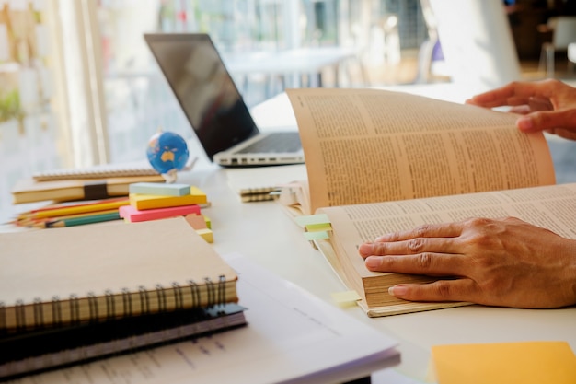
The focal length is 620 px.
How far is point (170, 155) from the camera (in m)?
1.00
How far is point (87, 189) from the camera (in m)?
1.00
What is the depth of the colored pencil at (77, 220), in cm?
85.5
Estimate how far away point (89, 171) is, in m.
1.06
